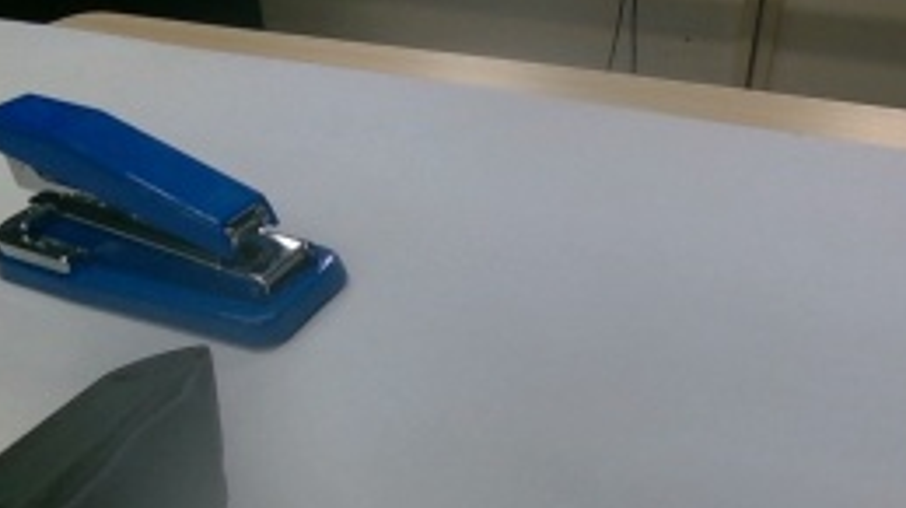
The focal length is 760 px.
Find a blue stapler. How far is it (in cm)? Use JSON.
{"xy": [145, 236], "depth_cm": 26.0}
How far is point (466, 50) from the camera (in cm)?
151.0
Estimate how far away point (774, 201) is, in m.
0.307
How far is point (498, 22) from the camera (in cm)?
145.6
